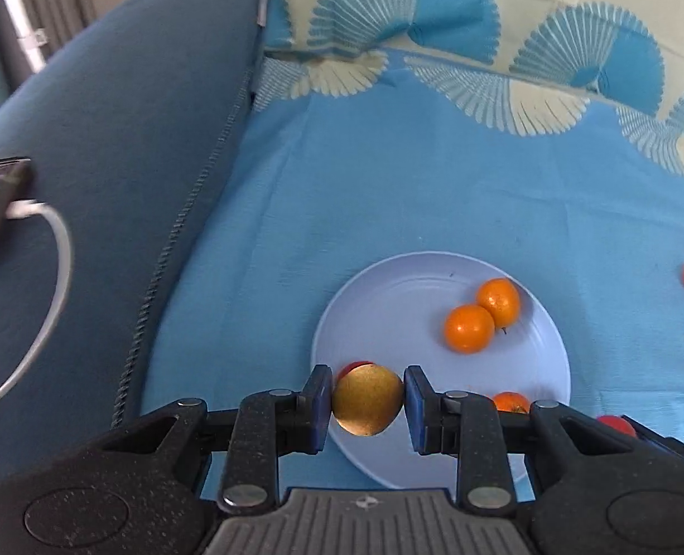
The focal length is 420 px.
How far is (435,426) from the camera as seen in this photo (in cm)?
9.7

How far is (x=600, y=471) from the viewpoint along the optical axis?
0.058 metres

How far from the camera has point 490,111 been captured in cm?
45.9

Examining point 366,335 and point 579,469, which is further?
point 366,335

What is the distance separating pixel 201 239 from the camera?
1.086ft

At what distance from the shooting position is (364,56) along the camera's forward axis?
1.610 ft

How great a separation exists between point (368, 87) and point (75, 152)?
36.3cm

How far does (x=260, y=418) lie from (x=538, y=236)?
1.163ft

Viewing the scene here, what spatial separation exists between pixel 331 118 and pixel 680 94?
0.547 metres

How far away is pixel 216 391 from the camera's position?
0.272 meters

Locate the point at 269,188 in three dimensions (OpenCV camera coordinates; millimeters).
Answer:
(-67, -82, 374)

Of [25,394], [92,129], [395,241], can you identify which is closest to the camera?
[25,394]

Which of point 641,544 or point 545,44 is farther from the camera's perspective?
point 545,44

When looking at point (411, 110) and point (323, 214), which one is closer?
point (323, 214)

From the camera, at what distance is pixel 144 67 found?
0.932ft

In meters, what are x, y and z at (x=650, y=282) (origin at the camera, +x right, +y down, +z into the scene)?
(0.314, 0.006, 0.339)

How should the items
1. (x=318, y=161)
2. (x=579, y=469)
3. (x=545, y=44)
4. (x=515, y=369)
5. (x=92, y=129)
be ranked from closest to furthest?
1. (x=579, y=469)
2. (x=92, y=129)
3. (x=515, y=369)
4. (x=318, y=161)
5. (x=545, y=44)

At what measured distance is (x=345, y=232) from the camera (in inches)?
14.08

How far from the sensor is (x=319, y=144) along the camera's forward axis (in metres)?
0.416

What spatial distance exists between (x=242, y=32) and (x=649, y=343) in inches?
21.02

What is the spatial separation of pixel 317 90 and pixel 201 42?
165mm

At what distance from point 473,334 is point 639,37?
1.698ft

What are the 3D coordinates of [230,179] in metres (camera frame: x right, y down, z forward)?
(-0.107, -0.093, 0.381)
